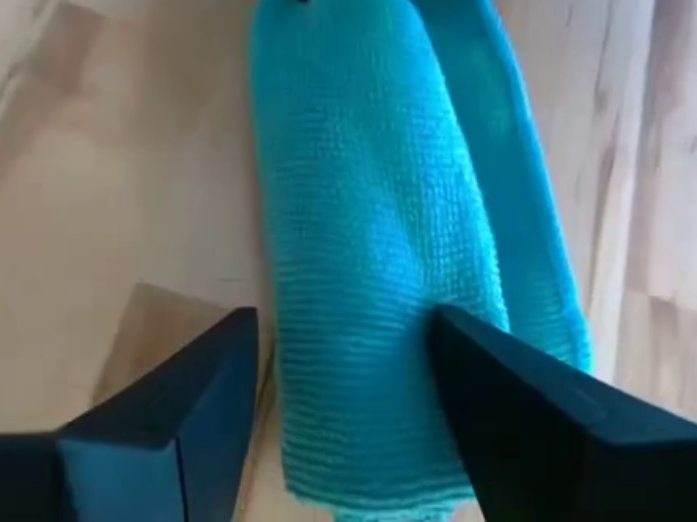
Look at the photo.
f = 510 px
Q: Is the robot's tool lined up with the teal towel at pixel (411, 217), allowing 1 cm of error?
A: no
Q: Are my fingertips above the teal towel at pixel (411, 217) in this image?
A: no
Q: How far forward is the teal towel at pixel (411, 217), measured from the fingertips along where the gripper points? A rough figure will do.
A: 1 cm
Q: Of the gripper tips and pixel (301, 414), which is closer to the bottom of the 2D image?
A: pixel (301, 414)
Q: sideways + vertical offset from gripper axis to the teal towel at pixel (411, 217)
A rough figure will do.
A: right by 1 cm; up by 2 cm
